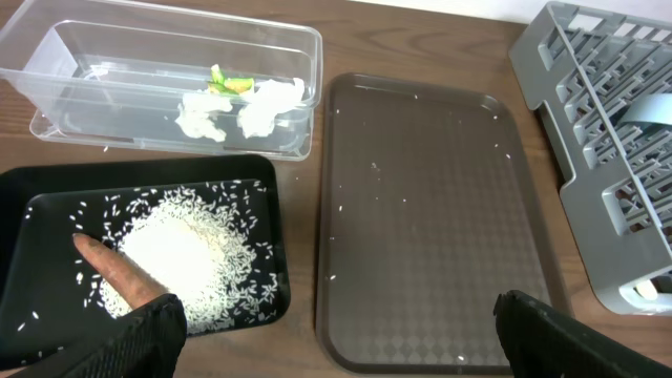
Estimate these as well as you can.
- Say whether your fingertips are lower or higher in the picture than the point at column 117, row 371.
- In the picture, the fingertips appear higher than the point at column 117, row 371.
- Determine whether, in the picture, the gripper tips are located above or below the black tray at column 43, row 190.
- The gripper tips appear below the black tray at column 43, row 190 in the picture.
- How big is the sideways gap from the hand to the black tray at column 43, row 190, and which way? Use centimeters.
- That's 31.3 centimeters left.
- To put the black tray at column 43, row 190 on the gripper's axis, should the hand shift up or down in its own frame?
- It's down in the gripper's frame.
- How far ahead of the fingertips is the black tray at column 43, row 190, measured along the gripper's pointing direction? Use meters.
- Something like 0.250 meters.
